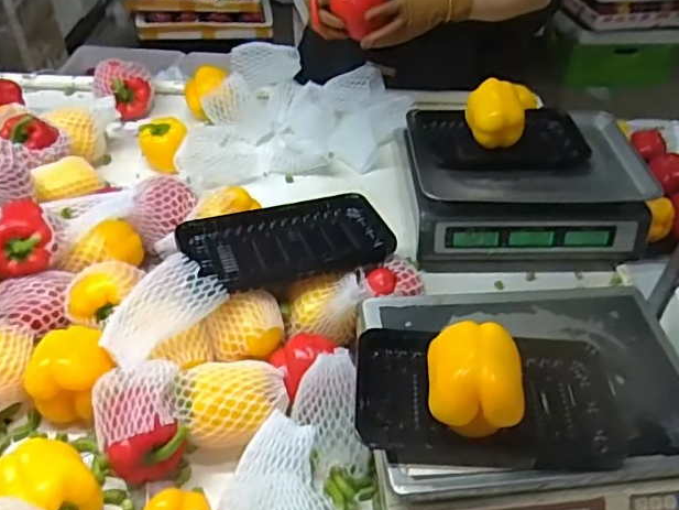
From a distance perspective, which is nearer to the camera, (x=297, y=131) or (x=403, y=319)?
(x=403, y=319)

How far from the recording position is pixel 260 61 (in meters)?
1.142

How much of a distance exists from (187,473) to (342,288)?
0.831ft

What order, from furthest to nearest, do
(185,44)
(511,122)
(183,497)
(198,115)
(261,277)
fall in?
(185,44)
(198,115)
(511,122)
(261,277)
(183,497)

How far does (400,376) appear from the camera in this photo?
1.971ft

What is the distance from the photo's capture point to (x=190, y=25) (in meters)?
2.600

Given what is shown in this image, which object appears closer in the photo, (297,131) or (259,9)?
(297,131)

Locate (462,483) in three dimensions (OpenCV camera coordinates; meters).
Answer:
(0.108, 0.200, 0.542)

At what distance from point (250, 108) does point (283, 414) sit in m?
0.612

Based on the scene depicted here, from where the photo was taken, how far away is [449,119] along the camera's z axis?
3.108ft

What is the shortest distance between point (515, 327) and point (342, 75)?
0.647 metres

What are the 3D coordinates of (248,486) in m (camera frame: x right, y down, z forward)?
(-0.082, 0.209, 0.570)

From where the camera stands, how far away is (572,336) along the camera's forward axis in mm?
659

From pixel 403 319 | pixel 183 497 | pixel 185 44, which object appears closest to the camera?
pixel 183 497

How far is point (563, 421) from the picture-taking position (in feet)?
1.909

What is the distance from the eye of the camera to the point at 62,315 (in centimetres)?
73.2

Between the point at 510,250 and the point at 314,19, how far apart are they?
19.05 inches

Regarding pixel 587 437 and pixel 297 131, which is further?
pixel 297 131

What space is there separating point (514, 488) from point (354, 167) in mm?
628

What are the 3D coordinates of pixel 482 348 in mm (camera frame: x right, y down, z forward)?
(126, 82, 542)

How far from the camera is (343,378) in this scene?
2.024 feet

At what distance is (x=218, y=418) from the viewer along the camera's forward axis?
62.4cm

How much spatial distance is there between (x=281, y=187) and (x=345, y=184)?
0.106m
